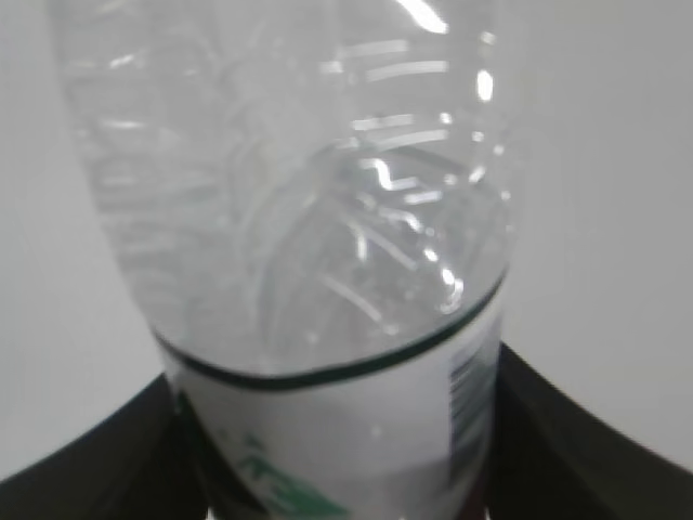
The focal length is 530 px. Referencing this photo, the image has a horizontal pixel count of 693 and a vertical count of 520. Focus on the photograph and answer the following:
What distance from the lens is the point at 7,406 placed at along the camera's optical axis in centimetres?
31.2

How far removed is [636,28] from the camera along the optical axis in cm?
28.9

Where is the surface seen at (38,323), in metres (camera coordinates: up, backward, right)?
(-0.052, -0.340, -0.197)

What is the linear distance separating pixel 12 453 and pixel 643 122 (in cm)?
40.5

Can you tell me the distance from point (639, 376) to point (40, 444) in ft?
1.18

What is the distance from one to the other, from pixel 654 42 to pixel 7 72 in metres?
0.37

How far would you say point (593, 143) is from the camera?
29.3 cm

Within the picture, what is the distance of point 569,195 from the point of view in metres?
0.30

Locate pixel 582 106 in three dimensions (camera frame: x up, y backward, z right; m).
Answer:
(0.074, -0.295, 0.128)

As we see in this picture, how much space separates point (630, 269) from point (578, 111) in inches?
3.58

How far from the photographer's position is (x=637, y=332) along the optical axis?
0.29 metres

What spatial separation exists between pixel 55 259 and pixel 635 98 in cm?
36.5

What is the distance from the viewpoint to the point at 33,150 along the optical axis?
33.7 cm

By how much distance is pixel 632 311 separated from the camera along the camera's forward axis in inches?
11.45

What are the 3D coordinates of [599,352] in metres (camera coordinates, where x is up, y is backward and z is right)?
(-0.062, -0.295, 0.138)

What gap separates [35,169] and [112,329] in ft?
0.37

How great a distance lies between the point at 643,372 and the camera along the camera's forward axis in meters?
0.29

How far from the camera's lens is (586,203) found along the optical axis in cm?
29.4
